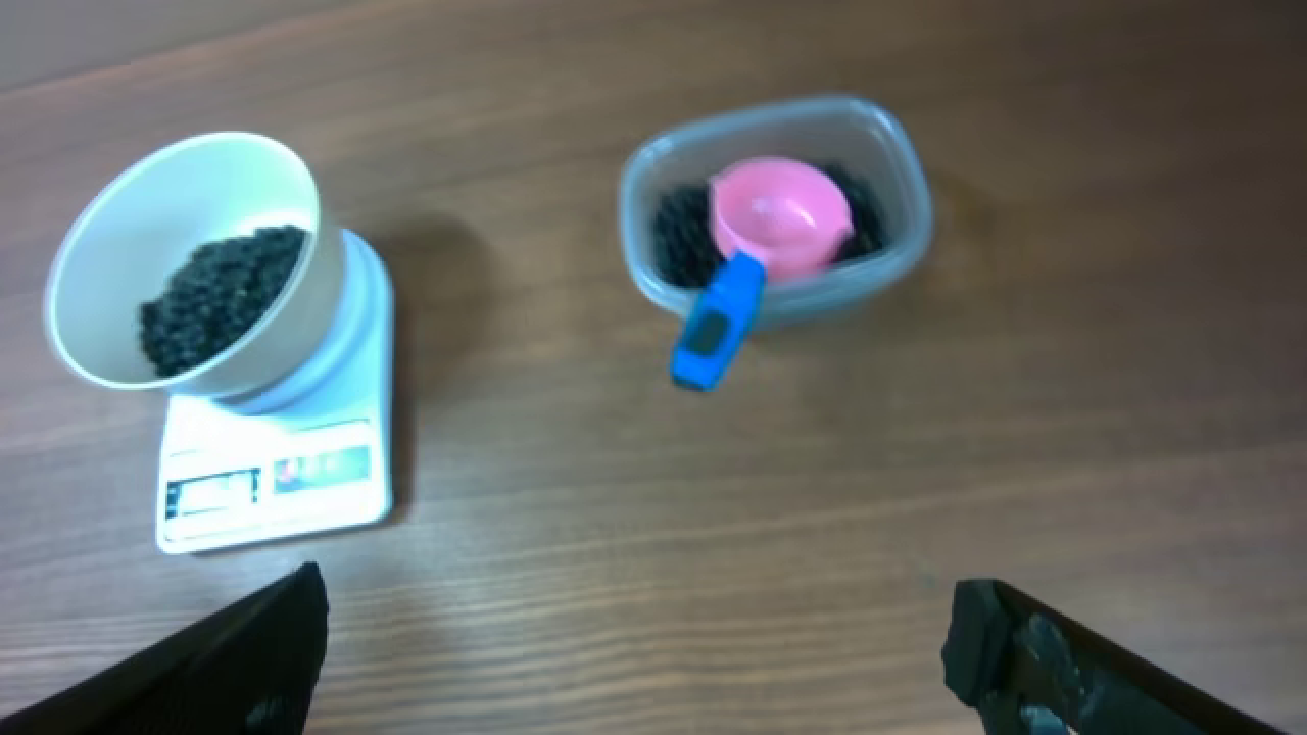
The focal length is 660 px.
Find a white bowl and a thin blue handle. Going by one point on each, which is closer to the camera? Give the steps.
White bowl: pixel (225, 184), depth: about 42.5 cm
Thin blue handle: pixel (719, 323), depth: about 31.3 cm
Compare the depths: 31.3 < 42.5
Closer: thin blue handle
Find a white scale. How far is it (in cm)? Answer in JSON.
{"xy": [274, 456], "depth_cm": 40.7}
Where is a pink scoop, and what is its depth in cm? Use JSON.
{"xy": [783, 217], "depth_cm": 38.3}
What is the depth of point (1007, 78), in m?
0.445
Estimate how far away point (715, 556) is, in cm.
36.3
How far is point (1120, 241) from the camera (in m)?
0.390
